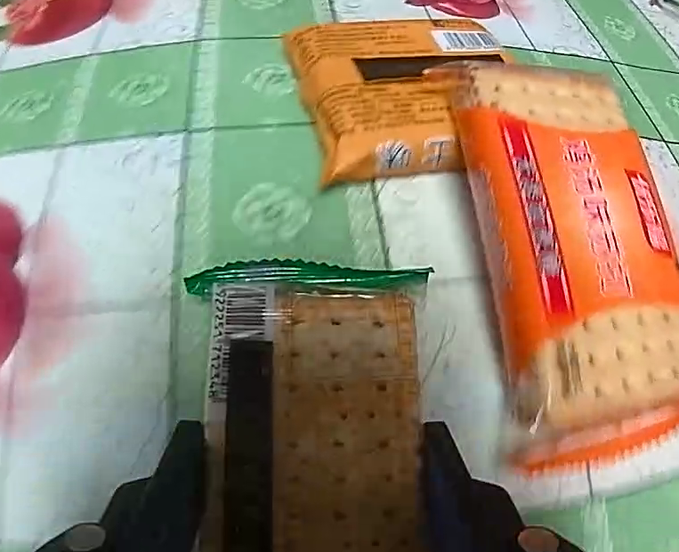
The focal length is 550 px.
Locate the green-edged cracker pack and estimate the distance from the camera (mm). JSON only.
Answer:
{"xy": [319, 497], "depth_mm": 100}

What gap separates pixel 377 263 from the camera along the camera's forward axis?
0.516ft

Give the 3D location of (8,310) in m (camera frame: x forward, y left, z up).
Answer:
(0.138, 0.096, -0.009)

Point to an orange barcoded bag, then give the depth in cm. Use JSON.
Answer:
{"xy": [387, 109], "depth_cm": 16.5}

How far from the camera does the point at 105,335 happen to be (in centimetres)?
13.8

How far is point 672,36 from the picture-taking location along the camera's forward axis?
0.887 ft

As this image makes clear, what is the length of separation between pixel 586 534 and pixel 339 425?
74mm

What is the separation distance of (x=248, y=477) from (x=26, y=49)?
0.719ft

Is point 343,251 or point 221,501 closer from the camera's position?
point 221,501

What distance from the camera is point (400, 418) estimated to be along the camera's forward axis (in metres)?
0.110

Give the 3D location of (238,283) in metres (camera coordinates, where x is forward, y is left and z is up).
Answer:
(0.125, 0.023, -0.002)

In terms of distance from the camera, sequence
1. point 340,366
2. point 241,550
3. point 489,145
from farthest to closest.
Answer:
1. point 489,145
2. point 340,366
3. point 241,550

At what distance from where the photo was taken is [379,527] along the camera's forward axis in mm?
98

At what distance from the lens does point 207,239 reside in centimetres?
15.7

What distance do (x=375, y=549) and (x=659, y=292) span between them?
0.101 meters

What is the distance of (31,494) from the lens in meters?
0.112

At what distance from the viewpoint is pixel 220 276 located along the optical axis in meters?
0.130

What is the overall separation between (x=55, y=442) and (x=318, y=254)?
0.291 ft

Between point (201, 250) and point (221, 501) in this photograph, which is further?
point (201, 250)
